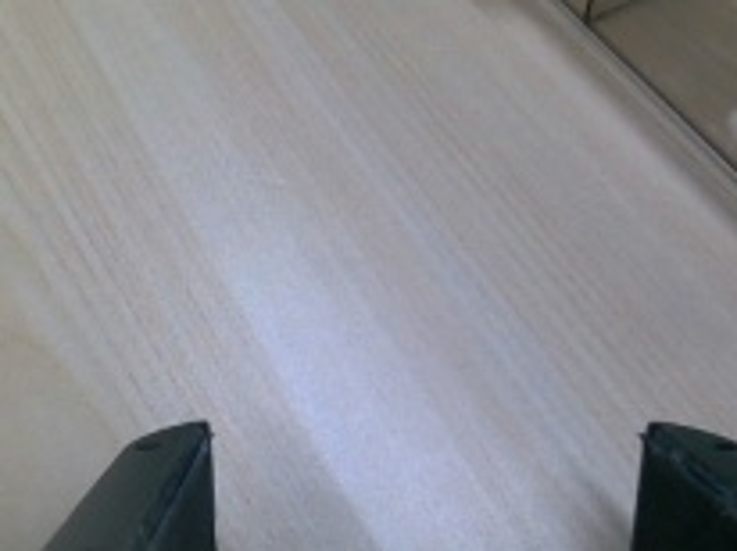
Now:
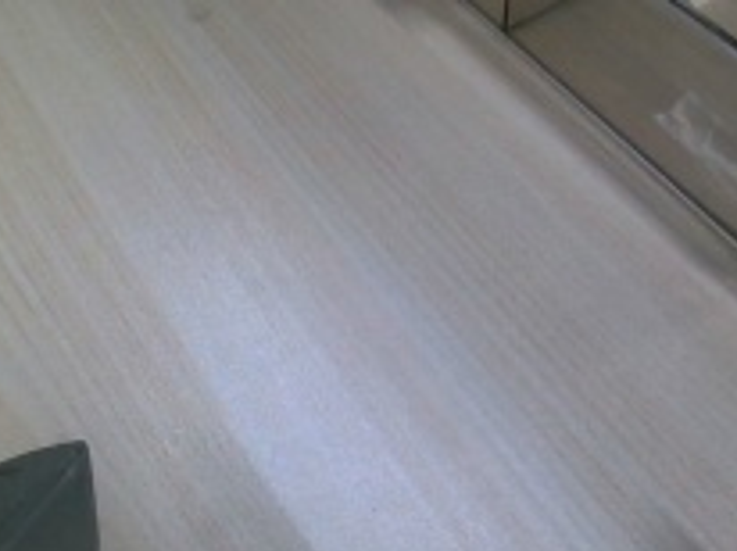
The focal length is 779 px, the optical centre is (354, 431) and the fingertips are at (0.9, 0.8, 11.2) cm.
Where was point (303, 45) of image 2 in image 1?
[378, 23]
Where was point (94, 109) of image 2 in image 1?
[163, 74]
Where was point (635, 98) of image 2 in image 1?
[719, 100]
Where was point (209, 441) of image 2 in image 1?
[270, 421]
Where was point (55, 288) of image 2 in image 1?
[119, 254]
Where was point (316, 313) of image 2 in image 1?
[383, 297]
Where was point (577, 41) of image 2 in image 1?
[661, 37]
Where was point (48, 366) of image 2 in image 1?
[109, 334]
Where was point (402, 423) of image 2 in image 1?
[467, 415]
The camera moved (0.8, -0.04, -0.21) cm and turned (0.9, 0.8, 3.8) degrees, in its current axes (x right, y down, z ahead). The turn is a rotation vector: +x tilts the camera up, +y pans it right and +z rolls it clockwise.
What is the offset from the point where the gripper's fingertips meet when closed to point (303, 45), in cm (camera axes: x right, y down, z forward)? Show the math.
In image 1: (378, 23)
Lens distortion: small
Corrected for the turn = (378, 23) rotated by (-0.9, -0.8, -3.8) degrees = (341, 38)
Shift in x = 341 - 303 = 38 px
Pixels from centre = 341 - 354 = -13 px
Depth = (focal length * move right - pixels from centre * move ahead) / shift = (779 * 0.8 - (-13) * (-0.21)) / 38 = (623.2 - 2.73) / 38 = 620.47 / 38 = 16.3 cm
Right of the camera = (x - centre x) * depth / focal length = (303 - 354) * 16.3 / 779 = -1.1 cm
Down from the camera = (y - centre y) * depth / focal length = (45 - 431) * 16.3 / 779 = -8.1 cm
From the fingertips = (right, down, depth) - fingertips = (-1.1, -8.1, 16.3) - (0.9, 0.8, 11.2) = (-2.0, -8.9, 5.1) cm
Is that point where the fingertips would close? no
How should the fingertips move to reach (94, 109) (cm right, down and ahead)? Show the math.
In image 1: (163, 74)
Lens distortion: small
Corrected for the turn = (163, 74) rotated by (-0.9, -0.8, -3.8) degrees = (130, 101)
Shift in x = 130 - 94 = 36 px
Pixels from centre = 130 - 354 = -224 px
Depth = (focal length * move right - pixels from centre * move ahead) / shift = (779 * 0.8 - (-224) * (-0.21)) / 36 = (623.2 - 47.04) / 36 = 576.16 / 36 = 16.0 cm
Right of the camera = (x - centre x) * depth / focal length = (94 - 354) * 16.0 / 779 = -5.3 cm
Down from the camera = (y - centre y) * depth / focal length = (109 - 431) * 16.0 / 779 = -6.6 cm
From the fingertips = (right, down, depth) - fingertips = (-5.3, -6.6, 16.0) - (0.9, 0.8, 11.2) = (-6.2, -7.4, 4.8) cm
Is that point where the fingertips would close? no
